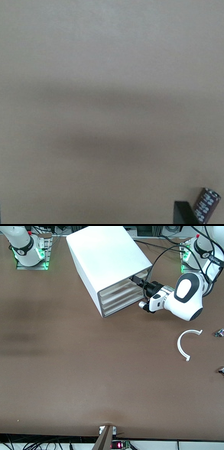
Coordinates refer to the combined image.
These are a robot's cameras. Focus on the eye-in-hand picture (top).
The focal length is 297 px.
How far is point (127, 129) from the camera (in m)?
0.50
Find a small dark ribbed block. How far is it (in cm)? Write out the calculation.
Pixel: (208, 205)
Endpoints: (195, 201), (213, 211)
Size in the image = √((213 − 195)² + (211 − 201)²) = 21 px
Real size ≈ 3.3 cm
Distance from the camera = focal length × real size ÷ size in the image = 297 × 3.3 ÷ 21 = 46.7 cm
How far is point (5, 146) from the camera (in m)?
0.50
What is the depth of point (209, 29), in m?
0.47
